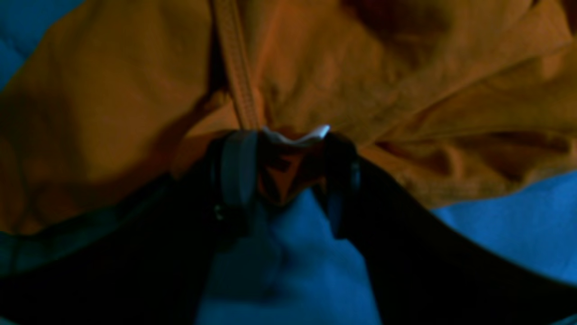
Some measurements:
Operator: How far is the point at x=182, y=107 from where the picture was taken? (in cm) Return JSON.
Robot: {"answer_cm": 9.9}
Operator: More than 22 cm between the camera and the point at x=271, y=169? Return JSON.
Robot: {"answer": false}
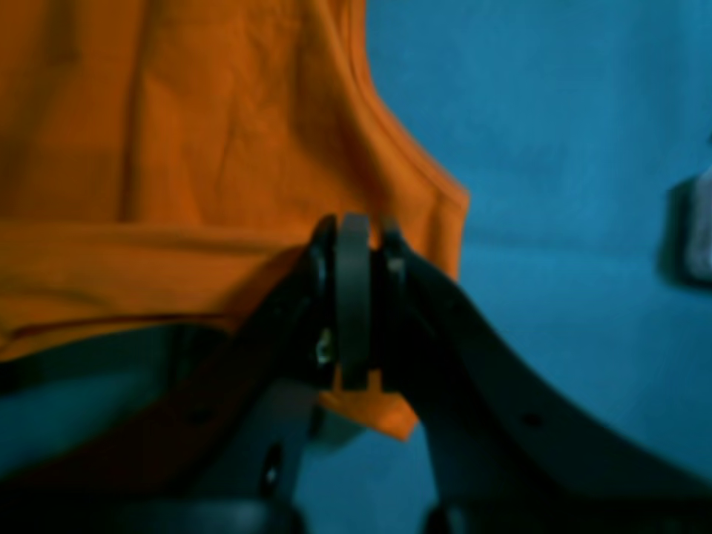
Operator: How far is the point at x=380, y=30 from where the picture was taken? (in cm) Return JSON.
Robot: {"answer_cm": 19.6}
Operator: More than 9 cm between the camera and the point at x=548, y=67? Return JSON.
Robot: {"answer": true}
